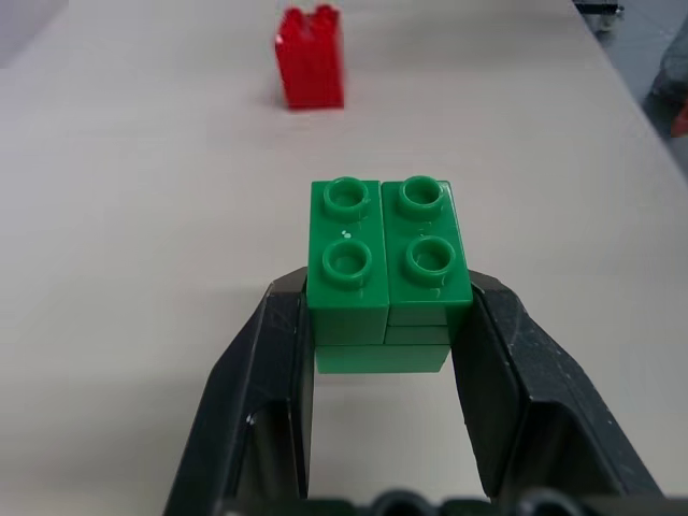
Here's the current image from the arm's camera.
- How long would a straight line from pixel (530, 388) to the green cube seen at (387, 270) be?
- About 3.4 cm.
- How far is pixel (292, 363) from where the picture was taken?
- About 6.6 cm from the camera.
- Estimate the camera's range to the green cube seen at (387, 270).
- About 8.4 cm.
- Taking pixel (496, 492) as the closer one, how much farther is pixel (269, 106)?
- Approximately 15.9 cm.
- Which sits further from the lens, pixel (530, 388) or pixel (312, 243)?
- Farther: pixel (312, 243)
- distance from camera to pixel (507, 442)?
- The depth is 6.6 cm.
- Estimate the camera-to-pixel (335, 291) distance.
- 8.2 cm or so.
